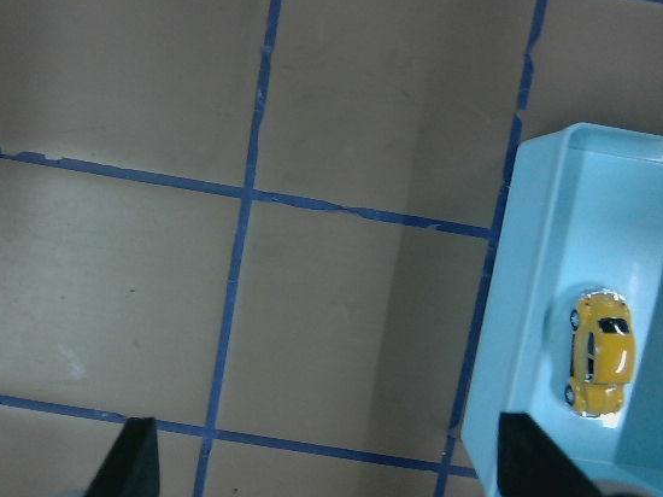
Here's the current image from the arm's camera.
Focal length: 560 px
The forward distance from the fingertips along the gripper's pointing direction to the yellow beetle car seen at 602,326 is 0.34 m.
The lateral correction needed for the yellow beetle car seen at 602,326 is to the right.
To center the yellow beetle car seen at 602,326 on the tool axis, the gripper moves 0.28 m right and 0.07 m down.
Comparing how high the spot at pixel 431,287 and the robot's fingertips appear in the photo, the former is higher.
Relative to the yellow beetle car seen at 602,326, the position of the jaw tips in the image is lower.
